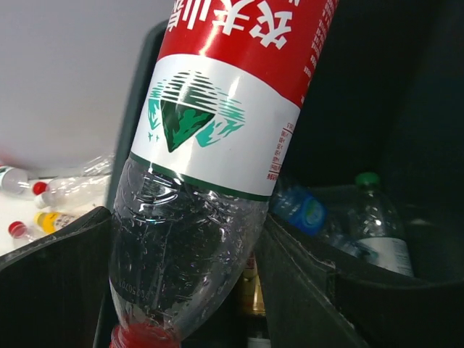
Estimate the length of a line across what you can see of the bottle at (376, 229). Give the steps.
True size ≈ 6.1 cm
Endpoints: (356, 239), (398, 219)
Size in the image = √((398 - 356)² + (239 - 219)²) = 47 px
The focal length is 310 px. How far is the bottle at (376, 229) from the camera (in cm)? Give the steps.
Distance from the camera = focal length · true size / size in the image = 310 · 6.1 / 47 = 40.2 cm
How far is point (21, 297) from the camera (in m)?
0.066
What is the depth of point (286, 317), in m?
0.097
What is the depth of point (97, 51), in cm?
43.7
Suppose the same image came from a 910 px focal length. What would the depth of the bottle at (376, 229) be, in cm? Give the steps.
Distance from the camera = focal length · true size / size in the image = 910 · 6.1 / 47 = 118.1 cm
